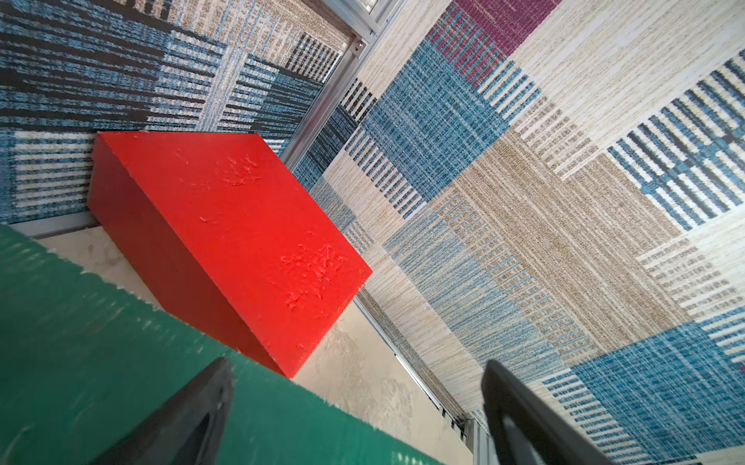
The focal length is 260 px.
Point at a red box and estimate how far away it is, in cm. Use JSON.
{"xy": [246, 264], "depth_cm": 30.9}
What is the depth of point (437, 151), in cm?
50.5
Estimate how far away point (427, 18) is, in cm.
45.6
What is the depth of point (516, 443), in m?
0.081
